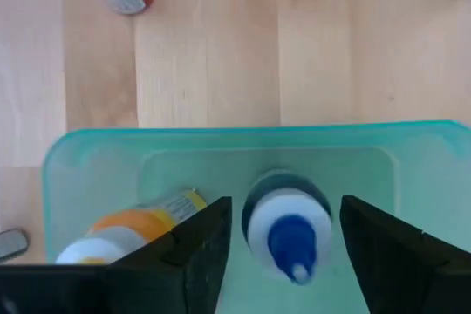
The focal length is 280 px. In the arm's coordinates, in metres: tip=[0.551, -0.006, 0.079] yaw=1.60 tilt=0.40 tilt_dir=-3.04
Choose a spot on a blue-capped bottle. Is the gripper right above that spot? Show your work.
Blue-capped bottle: pixel (287, 235)
Going straight down, the gripper lands at: (290, 209)
Gap right in the picture ≈ -0.003 m
Gap up in the picture ≈ -0.003 m
Picture right, in the arm's axes = (cos(yaw), sin(yaw)) = (cos(1.60), sin(1.60)) = (-0.029, 1.000)
Picture up, in the arm's axes = (-sin(yaw), cos(yaw)) = (-1.000, -0.029)
Move = gap right × picture right + gap up × picture up = -0.003 × (-0.029, 1.000) + (-0.003) × (-1.000, -0.029) = (0.003, -0.003) m
Goal = tip + move = (0.551, -0.006) + (0.003, -0.003) = (0.554, -0.009) m
Length of the move = √(0.003² + (-0.003)²) = 0.004 m
Lined up (within 0.02 m)? 0.004 < 0.02, so yes
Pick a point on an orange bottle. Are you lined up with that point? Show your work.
Orange bottle: pixel (126, 231)
Going straight down, the gripper lands at: (290, 209)
Gap right in the picture ≈ -0.057 m
Gap up in the picture ≈ -0.005 m
Picture right, in the arm's axes = (cos(yaw), sin(yaw)) = (cos(1.60), sin(1.60)) = (-0.029, 1.000)
Picture up, in the arm's axes = (-sin(yaw), cos(yaw)) = (-1.000, -0.029)
Move = gap right × picture right + gap up × picture up = -0.057 × (-0.029, 1.000) + (-0.005) × (-1.000, -0.029) = (0.007, -0.057) m
Goal = tip + move = (0.551, -0.006) + (0.007, -0.057) = (0.558, -0.063) m
Length of the move = √(0.007² + (-0.057)²) = 0.057 m
Lined up (within 0.02 m)? 0.057 ≥ 0.02, so no
